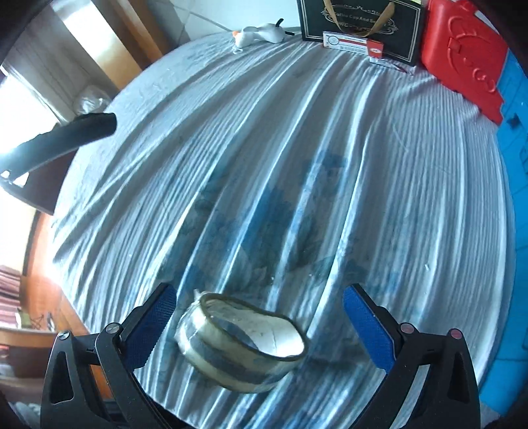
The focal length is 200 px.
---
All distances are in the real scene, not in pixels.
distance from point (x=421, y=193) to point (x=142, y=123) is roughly 50.1cm
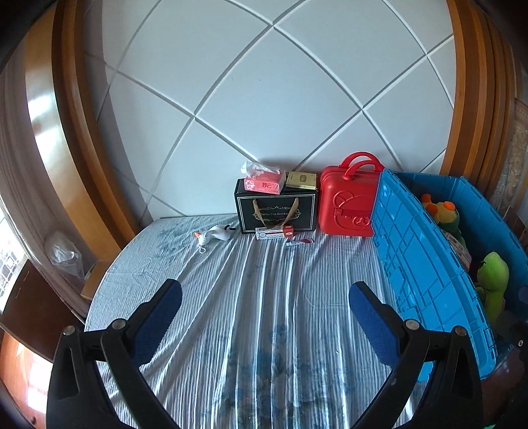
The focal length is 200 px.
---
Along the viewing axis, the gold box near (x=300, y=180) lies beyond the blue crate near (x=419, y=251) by 34.1cm.
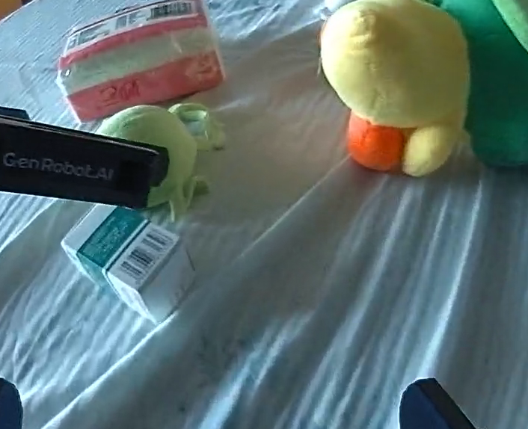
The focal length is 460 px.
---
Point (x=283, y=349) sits 22.0cm from the camera.
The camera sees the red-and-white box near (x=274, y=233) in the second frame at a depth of 74.2cm.
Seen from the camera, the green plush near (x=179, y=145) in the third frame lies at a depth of 26.5cm.
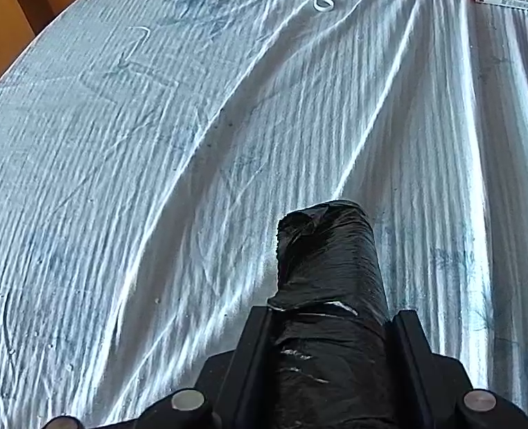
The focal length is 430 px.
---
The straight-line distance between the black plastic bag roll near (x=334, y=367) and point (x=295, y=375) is 0.9cm.
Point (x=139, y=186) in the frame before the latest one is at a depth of 14.3cm.
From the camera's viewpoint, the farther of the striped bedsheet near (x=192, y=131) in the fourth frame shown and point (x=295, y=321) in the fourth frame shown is the striped bedsheet near (x=192, y=131) in the fourth frame shown.
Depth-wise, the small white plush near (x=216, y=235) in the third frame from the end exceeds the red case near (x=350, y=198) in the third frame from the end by 12.6cm.
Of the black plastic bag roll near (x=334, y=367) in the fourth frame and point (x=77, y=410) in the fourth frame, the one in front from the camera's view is the black plastic bag roll near (x=334, y=367) in the fourth frame.
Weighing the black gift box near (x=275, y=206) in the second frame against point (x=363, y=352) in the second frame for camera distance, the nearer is point (x=363, y=352) in the second frame.
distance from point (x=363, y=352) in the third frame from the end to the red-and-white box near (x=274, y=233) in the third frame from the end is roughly 50.3cm
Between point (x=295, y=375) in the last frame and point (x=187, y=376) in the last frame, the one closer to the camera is point (x=295, y=375) in the last frame.
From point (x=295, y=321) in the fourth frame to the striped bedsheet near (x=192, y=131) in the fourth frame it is 32.2cm.
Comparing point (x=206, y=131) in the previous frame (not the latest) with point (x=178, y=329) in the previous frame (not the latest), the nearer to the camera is point (x=178, y=329) in the previous frame (not the latest).
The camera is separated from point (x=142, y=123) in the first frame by 34.0cm.
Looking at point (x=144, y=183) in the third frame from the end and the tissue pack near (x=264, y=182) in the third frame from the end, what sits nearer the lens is the tissue pack near (x=264, y=182) in the third frame from the end.
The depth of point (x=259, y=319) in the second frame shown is 51.8cm.
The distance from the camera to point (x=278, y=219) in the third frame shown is 26.2cm.
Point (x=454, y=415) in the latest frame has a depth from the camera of 7.2cm.
